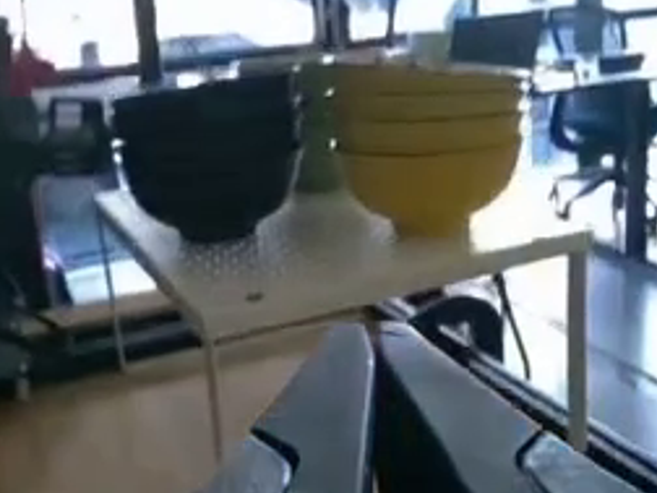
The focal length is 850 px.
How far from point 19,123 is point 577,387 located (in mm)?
384

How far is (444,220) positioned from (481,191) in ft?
0.088

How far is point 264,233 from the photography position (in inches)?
21.33

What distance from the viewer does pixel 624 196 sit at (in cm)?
342.9

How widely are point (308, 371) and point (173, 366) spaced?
66.1cm

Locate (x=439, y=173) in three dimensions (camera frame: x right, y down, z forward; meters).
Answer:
(0.061, -0.041, 0.469)

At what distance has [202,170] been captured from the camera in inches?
19.32

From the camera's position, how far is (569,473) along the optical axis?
69 mm

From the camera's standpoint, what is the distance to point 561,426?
56.5 centimetres

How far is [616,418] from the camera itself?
2302 millimetres

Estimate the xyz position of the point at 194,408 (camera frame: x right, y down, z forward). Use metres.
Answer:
(-0.104, 0.124, 0.654)

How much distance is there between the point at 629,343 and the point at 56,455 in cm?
242.8

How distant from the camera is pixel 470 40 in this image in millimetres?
2770

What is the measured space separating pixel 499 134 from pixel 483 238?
61 mm

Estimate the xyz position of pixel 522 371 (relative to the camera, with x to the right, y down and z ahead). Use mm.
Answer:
(153, 98, 679)

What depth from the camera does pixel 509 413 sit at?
0.081 meters

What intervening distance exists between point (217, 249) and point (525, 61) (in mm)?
2570

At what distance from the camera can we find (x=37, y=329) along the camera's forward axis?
76.8cm
